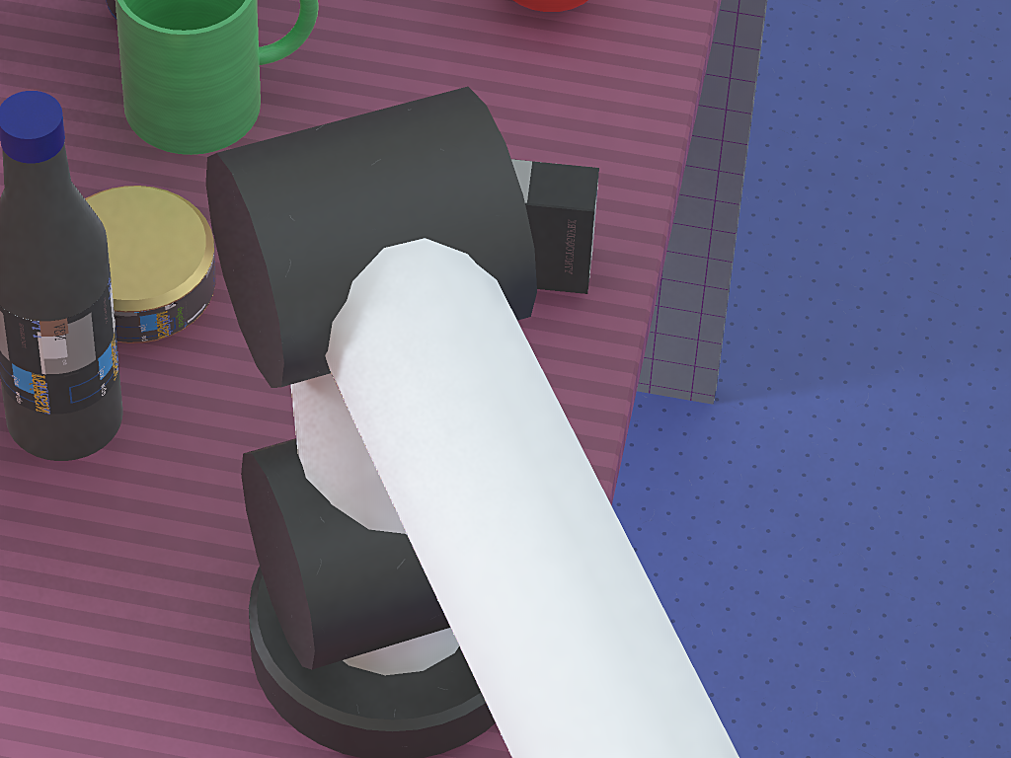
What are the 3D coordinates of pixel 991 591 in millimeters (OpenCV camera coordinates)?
(378, 165, 2718)

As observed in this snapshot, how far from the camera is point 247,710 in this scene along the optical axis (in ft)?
5.557

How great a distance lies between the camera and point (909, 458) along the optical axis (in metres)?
2.794

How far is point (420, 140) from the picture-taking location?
148.5 centimetres

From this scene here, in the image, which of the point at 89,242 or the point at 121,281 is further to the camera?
the point at 121,281

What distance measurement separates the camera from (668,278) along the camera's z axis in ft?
8.880

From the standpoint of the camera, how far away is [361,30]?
6.456ft

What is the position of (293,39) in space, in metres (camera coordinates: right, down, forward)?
(-0.116, -0.186, 1.918)

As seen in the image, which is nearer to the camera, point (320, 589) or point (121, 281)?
point (320, 589)

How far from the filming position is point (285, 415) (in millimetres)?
1803

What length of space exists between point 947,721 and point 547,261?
0.923m

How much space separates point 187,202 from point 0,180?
0.386ft

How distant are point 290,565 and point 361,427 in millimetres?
152

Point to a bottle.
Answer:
[52,293]

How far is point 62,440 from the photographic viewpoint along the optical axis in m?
1.767

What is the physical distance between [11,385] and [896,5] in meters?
1.513

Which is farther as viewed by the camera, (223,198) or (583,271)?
(583,271)

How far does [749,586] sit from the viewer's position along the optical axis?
2.714 m
